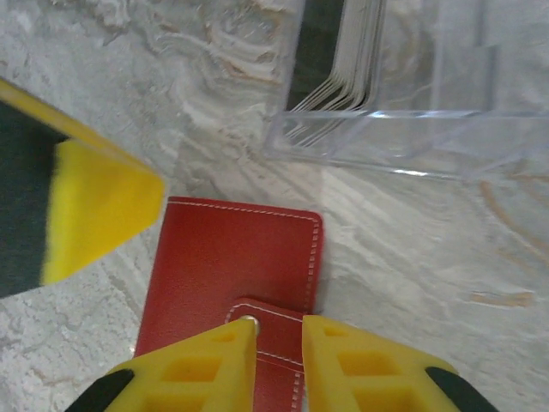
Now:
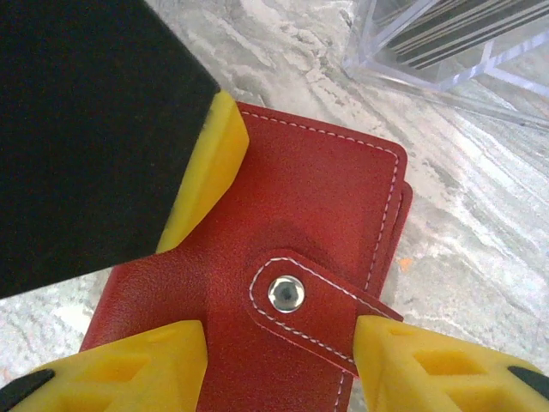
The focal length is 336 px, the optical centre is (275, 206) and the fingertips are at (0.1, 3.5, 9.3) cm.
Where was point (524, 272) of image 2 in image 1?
[402, 282]
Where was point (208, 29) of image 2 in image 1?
[173, 140]
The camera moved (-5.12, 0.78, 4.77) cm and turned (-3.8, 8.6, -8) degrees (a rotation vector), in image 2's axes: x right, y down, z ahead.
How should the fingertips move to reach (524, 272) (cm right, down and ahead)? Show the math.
Same point in image 1: (402, 282)
Lens distortion: small
With the camera's turn undone = (402, 282) rotated by (3.8, -8.6, 8) degrees = (336, 269)
Disparity in x = 336 - 524 = -188 px
Pixels from centre = 336 - 275 = 61 px
Depth = (focal length * move right - pixels from centre * move ahead) / disparity = (336 * (-5.12) - 61 * 4.77) / (-188) = (-1720.32 - 290.97) / (-188) = -2011.29 / (-188) = 10.7 cm
Right of the camera = (x - centre x) * depth / focal length = (524 - 275) * 10.7 / 336 = 7.9 cm
Down from the camera = (y - centre y) * depth / focal length = (272 - 206) * 10.7 / 336 = 2.1 cm
Offset = (right, down, depth) - fingertips = (7.9, 2.1, 10.7) - (0.1, 3.5, 9.3) = (7.8, -1.4, 1.4) cm
Between the fingers? no
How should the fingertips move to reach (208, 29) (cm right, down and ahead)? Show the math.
Same point in image 1: (173, 140)
Lens distortion: small
With the camera's turn undone = (173, 140) rotated by (3.8, -8.6, 8) degrees = (126, 94)
Disparity in x = 126 - 208 = -82 px
Pixels from centre = 126 - 275 = -149 px
Depth = (focal length * move right - pixels from centre * move ahead) / disparity = (336 * (-5.12) - (-149) * 4.77) / (-82) = (-1720.32 - (-710.73)) / (-82) = -1009.59 / (-82) = 12.3 cm
Right of the camera = (x - centre x) * depth / focal length = (208 - 275) * 12.3 / 336 = -2.5 cm
Down from the camera = (y - centre y) * depth / focal length = (29 - 206) * 12.3 / 336 = -6.5 cm
Offset = (right, down, depth) - fingertips = (-2.5, -6.5, 12.3) - (0.1, 3.5, 9.3) = (-2.6, -10.0, 3.0) cm
Between the fingers? no
